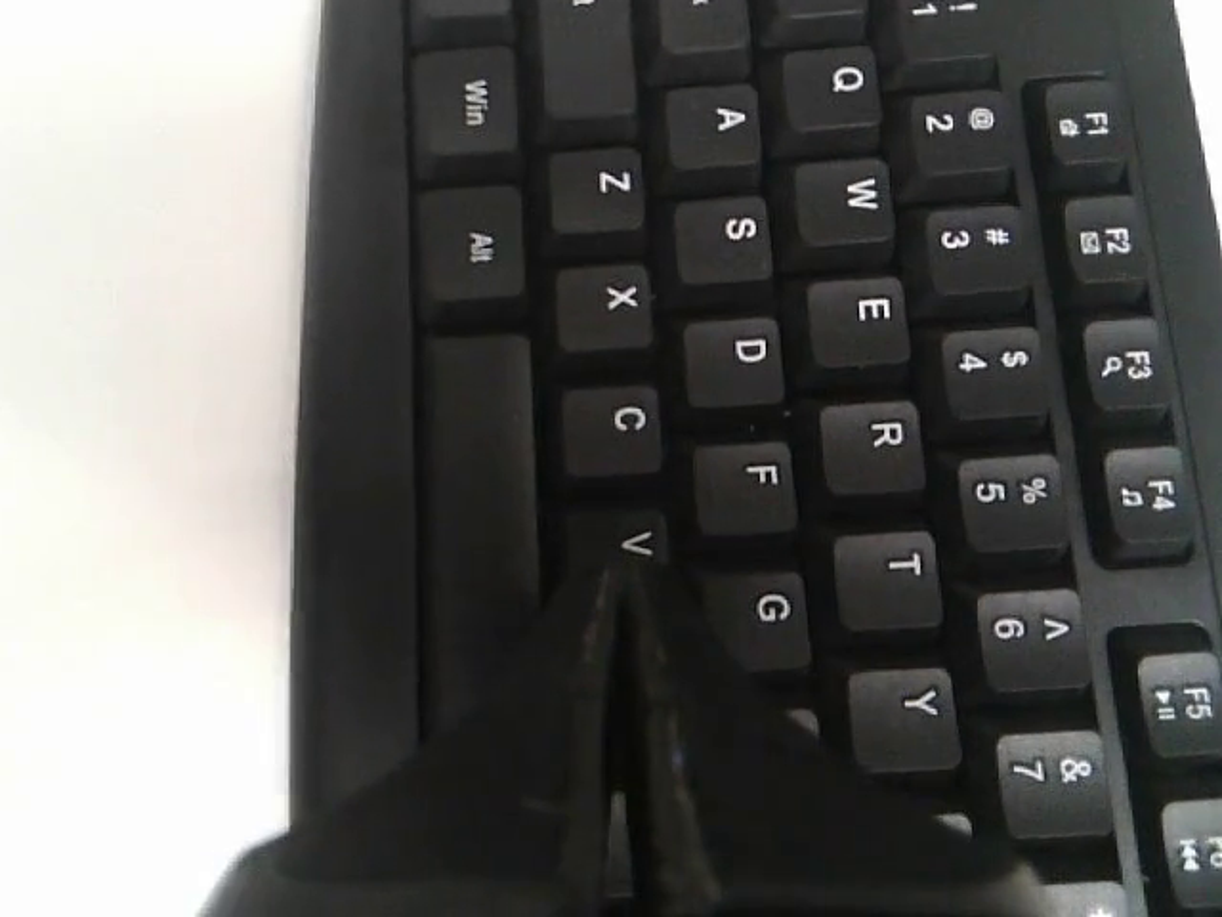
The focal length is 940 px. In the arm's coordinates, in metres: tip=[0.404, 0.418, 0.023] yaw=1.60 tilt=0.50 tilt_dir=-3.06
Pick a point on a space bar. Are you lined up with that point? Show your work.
Space bar: at (478, 516)
Spot straight below the gripper: (621, 672)
Offset right in the picture: about -0.021 m
Offset up in the picture: about 0.021 m
Picture right, in the arm's axes = (cos(yaw), sin(yaw)) = (cos(1.60), sin(1.60)) = (-0.029, 1.000)
Picture up, in the arm's axes = (-sin(yaw), cos(yaw)) = (-1.000, -0.029)
Move = offset right * picture right + offset up * picture up = -0.021 * (-0.029, 1.000) + 0.021 * (-1.000, -0.029) = (-0.020, -0.022) m
Goal = tip + move = (0.404, 0.418) + (-0.020, -0.022) = (0.384, 0.396) m
Distance to move = sqrt((-0.020)^2 + (-0.022)^2) = 0.030 m
Lined up (within 0.02 m)? 0.030 >= 0.02, so no
